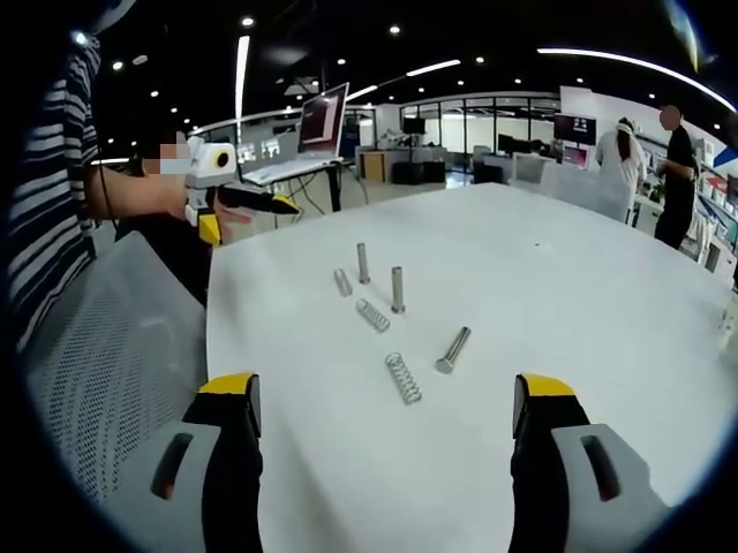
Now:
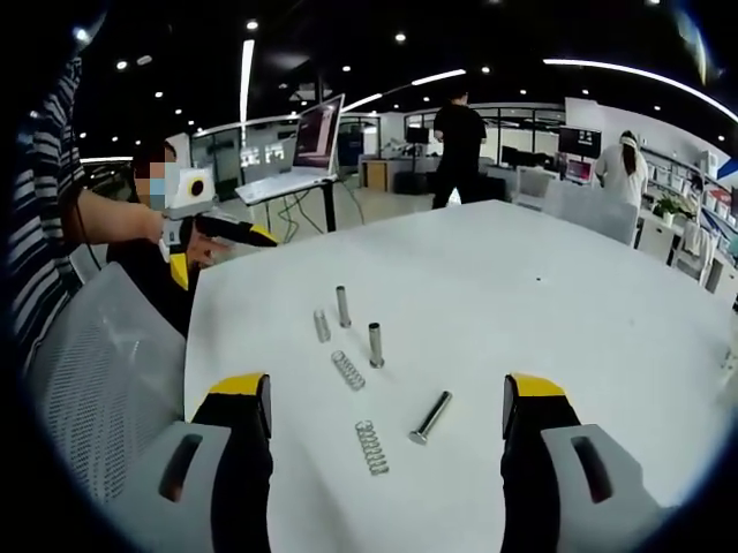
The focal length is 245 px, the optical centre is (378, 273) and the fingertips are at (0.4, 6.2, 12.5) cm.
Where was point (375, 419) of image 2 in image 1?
[403, 353]
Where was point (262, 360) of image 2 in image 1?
[286, 318]
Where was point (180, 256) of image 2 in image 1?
[210, 216]
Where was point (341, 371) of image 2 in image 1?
[366, 317]
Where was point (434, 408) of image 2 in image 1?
[456, 340]
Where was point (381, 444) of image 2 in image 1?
[411, 373]
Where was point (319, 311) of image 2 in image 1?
[340, 271]
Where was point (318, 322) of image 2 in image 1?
[339, 280]
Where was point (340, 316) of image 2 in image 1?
[360, 273]
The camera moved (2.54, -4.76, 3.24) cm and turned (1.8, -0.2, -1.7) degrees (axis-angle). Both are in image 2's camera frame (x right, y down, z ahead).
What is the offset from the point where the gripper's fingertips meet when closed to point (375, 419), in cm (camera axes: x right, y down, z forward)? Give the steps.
Match in image 1: (403, 353)
Lens distortion: too large to triangulate
Depth: about 20.0 cm
Right of the camera: about -0.3 cm
Down from the camera: about 13.8 cm
Offset = (right, down, depth) - fingertips = (-0.3, 13.8, 20.0) - (0.4, 6.2, 12.5) = (-0.7, 7.6, 7.5) cm
Would closing now pinch that exact spot? no
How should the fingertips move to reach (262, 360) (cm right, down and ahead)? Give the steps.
Match in image 1: (286, 318)
Lens distortion: too large to triangulate
Depth: about 26.8 cm
Right of the camera: about -14.6 cm
Down from the camera: about 10.9 cm
Offset = (right, down, depth) - fingertips = (-14.6, 10.9, 26.8) - (0.4, 6.2, 12.5) = (-15.0, 4.7, 14.3) cm
Would closing now pinch that exact spot? no
